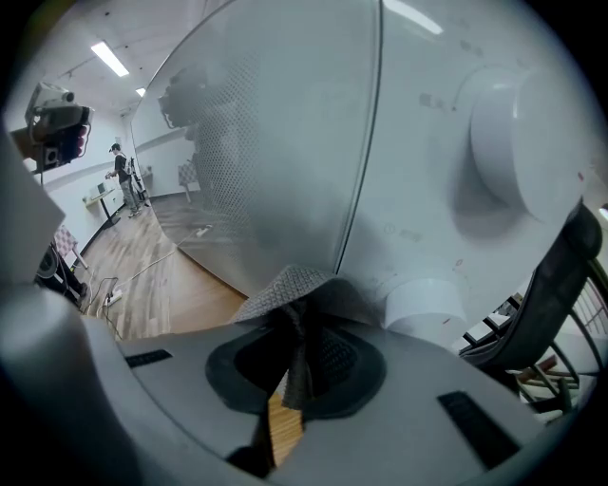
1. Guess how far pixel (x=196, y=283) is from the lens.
20.7 cm
